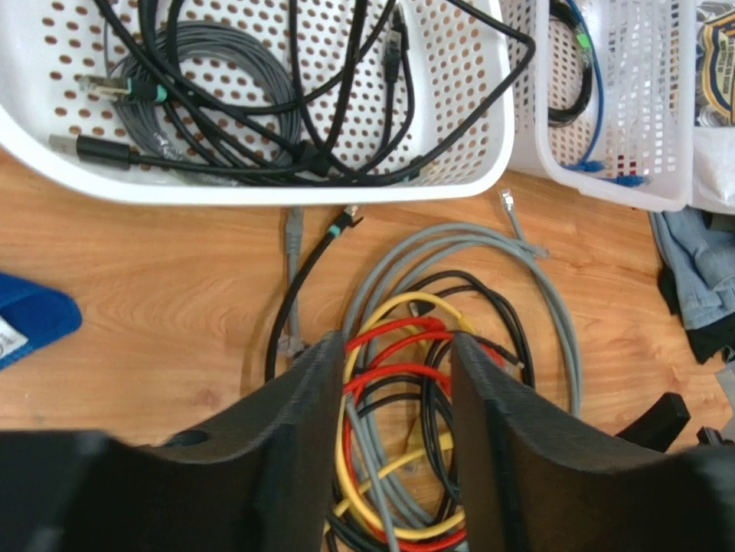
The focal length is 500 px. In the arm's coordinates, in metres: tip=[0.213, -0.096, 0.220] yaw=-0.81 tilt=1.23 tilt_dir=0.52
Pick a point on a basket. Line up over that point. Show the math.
Basket: at (20, 47)
Going straight down, the gripper lands at: (209, 384)
Gap right in the picture ≈ -0.131 m
Gap up in the picture ≈ 0.176 m
Picture right, in the arm's axes = (cos(yaw), sin(yaw)) = (cos(-0.81), sin(-0.81)) = (0.689, -0.724)
Picture up, in the arm's axes = (-sin(yaw), cos(yaw)) = (0.724, 0.689)
Move = gap right × picture right + gap up × picture up = -0.131 × (0.689, -0.724) + 0.176 × (0.724, 0.689) = (0.037, 0.216) m
Goal = tip + move = (0.213, -0.096) + (0.037, 0.216) = (0.250, 0.120) m
Distance to move = √(0.037² + 0.216²) = 0.219 m
Already lined up (within 0.02 m)? 0.219 ≥ 0.02, so no
